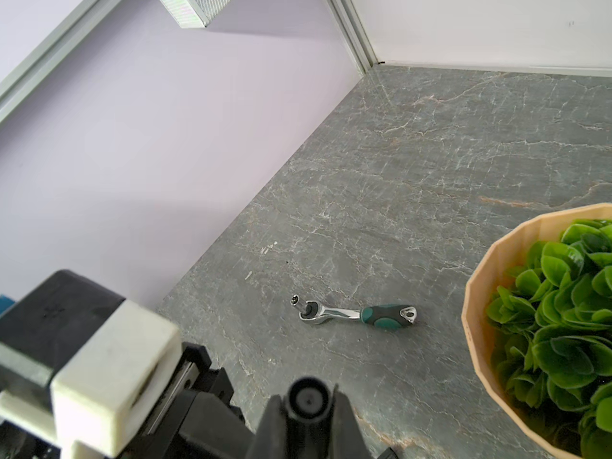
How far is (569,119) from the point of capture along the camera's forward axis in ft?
1.225

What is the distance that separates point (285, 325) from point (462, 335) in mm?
225

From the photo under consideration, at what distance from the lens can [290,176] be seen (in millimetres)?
646

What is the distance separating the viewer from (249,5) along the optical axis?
0.587m

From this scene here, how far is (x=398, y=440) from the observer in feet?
0.967

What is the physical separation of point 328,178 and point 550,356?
1.425 ft

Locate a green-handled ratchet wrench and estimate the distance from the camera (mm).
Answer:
(355,312), 383 mm

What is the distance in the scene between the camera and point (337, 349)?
379mm

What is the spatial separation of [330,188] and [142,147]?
34.9cm

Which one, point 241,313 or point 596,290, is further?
point 241,313

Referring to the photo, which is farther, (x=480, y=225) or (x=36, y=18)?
(x=36, y=18)

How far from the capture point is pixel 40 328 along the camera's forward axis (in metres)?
0.093

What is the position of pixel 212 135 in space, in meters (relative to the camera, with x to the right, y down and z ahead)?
(-0.183, -0.173, 0.634)

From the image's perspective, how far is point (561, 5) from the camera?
1.273ft

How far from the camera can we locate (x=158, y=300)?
707mm

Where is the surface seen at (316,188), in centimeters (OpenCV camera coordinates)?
(1.9, -6.9, 57.9)

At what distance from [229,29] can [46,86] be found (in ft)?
1.008

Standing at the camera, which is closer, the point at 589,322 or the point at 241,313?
the point at 589,322
